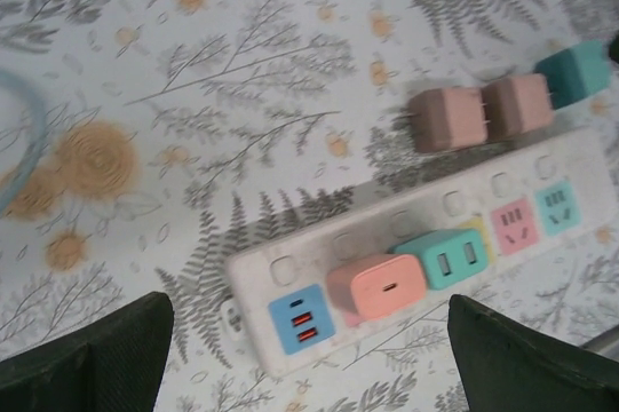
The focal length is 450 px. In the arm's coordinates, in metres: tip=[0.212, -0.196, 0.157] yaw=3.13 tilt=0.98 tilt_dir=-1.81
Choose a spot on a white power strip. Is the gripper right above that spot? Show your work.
White power strip: pixel (544, 193)
Where the gripper would land: (246, 292)
Offset right in the picture ≈ 0.216 m
Offset up in the picture ≈ 0.070 m
Picture right, in the arm's axes = (cos(yaw), sin(yaw)) = (cos(3.13), sin(3.13)) = (-1.000, 0.012)
Picture up, in the arm's axes = (-sin(yaw), cos(yaw)) = (-0.012, -1.000)
Move = offset right · picture right + offset up · picture up = 0.216 · (-1.000, 0.012) + 0.070 · (-0.012, -1.000) = (-0.217, -0.067) m
Goal = tip + move = (0.212, -0.196) + (-0.217, -0.067) = (-0.005, -0.263) m
Distance to move = √((-0.217)² + (-0.067)²) = 0.227 m
Lined up (within 0.02 m)? 0.227 ≥ 0.02, so no
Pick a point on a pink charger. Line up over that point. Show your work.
Pink charger: pixel (371, 287)
Where the gripper would land: (246, 292)
Offset right in the picture ≈ 0.059 m
Offset up in the picture ≈ 0.003 m
Picture right, in the arm's axes = (cos(yaw), sin(yaw)) = (cos(3.13), sin(3.13)) = (-1.000, 0.012)
Picture up, in the arm's axes = (-sin(yaw), cos(yaw)) = (-0.012, -1.000)
Move = offset right · picture right + offset up · picture up = 0.059 · (-1.000, 0.012) + 0.003 · (-0.012, -1.000) = (-0.059, -0.002) m
Goal = tip + move = (0.212, -0.196) + (-0.059, -0.002) = (0.153, -0.198) m
Distance to move = √((-0.059)² + (-0.002)²) = 0.059 m
Already lined up (within 0.02 m)? 0.059 ≥ 0.02, so no
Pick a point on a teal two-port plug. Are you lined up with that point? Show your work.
Teal two-port plug: pixel (452, 255)
Where the gripper would land: (246, 292)
Offset right in the picture ≈ 0.107 m
Offset up in the picture ≈ 0.020 m
Picture right, in the arm's axes = (cos(yaw), sin(yaw)) = (cos(3.13), sin(3.13)) = (-1.000, 0.012)
Picture up, in the arm's axes = (-sin(yaw), cos(yaw)) = (-0.012, -1.000)
Move = offset right · picture right + offset up · picture up = 0.107 · (-1.000, 0.012) + 0.020 · (-0.012, -1.000) = (-0.107, -0.019) m
Goal = tip + move = (0.212, -0.196) + (-0.107, -0.019) = (0.105, -0.215) m
Distance to move = √((-0.107)² + (-0.019)²) = 0.109 m
Lined up (within 0.02 m)? 0.109 ≥ 0.02, so no
